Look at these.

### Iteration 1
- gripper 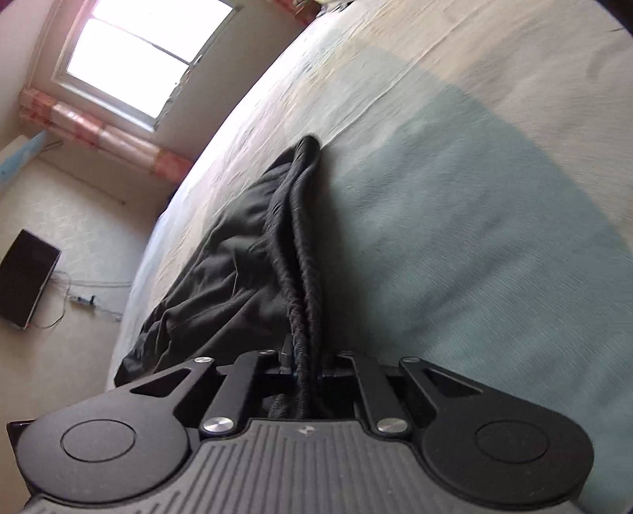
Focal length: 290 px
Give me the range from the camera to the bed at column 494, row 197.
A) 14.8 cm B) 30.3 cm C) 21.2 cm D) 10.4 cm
D
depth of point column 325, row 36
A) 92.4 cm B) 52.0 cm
B
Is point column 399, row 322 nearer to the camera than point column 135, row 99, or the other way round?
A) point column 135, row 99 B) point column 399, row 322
B
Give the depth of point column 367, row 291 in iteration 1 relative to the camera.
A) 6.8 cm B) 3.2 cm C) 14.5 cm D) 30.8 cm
C
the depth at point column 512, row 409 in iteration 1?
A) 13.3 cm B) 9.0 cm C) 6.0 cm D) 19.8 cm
C

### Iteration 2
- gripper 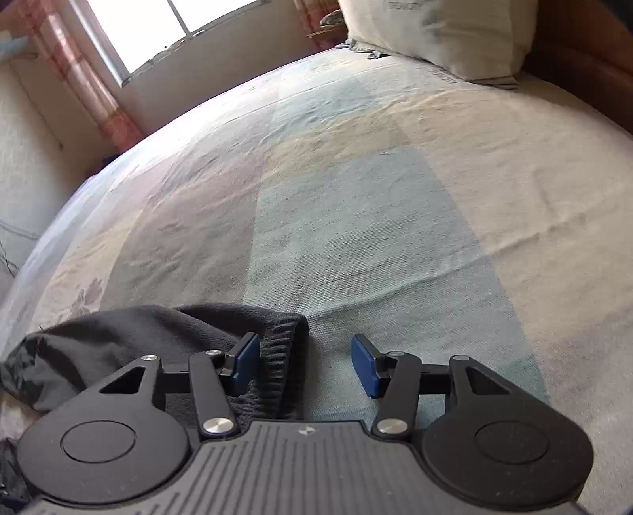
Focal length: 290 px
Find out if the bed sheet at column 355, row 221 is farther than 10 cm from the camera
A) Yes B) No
A

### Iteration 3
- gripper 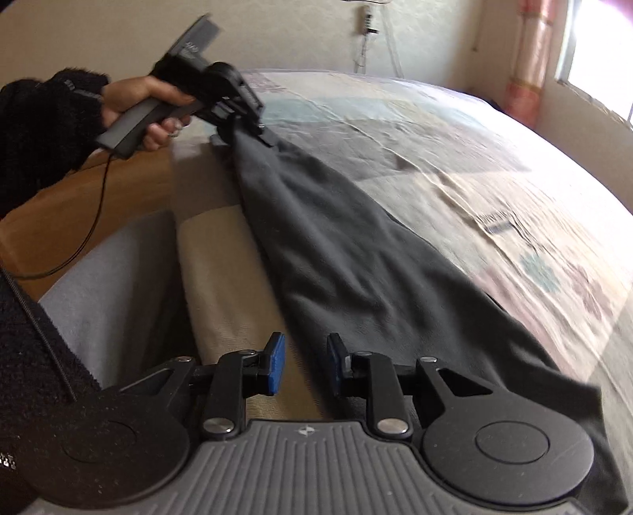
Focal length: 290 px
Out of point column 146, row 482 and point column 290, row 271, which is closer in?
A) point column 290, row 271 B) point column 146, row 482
B

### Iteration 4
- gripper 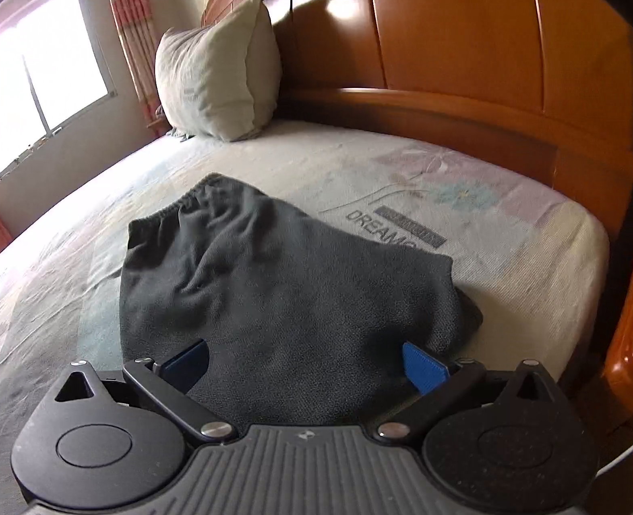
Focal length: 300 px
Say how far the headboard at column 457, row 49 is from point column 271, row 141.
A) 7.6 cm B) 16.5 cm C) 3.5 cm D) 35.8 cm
D
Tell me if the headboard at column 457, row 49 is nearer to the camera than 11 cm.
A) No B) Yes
A
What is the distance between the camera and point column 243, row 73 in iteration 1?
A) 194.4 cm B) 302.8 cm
A
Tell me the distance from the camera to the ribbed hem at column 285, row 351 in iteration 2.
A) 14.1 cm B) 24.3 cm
A
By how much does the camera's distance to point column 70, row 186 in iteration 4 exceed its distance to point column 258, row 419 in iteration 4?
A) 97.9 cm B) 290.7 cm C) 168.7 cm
C
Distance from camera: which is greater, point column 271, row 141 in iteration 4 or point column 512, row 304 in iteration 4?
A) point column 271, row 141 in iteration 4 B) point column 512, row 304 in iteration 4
A
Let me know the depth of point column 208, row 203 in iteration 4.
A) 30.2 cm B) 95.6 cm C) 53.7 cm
A
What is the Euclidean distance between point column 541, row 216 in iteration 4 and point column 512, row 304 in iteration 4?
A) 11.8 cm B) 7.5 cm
A
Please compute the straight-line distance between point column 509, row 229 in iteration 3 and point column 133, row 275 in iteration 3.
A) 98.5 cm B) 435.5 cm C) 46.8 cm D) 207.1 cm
C
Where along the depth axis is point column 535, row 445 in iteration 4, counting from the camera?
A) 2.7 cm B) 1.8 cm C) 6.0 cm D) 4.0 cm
D
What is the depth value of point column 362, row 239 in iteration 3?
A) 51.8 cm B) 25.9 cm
B
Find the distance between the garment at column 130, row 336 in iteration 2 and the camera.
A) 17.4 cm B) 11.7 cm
A
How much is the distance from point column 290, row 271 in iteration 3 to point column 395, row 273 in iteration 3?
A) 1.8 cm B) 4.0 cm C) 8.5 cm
C
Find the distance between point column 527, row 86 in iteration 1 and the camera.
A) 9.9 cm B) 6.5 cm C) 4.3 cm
A
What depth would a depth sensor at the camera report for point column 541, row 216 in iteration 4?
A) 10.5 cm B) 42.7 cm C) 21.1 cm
C
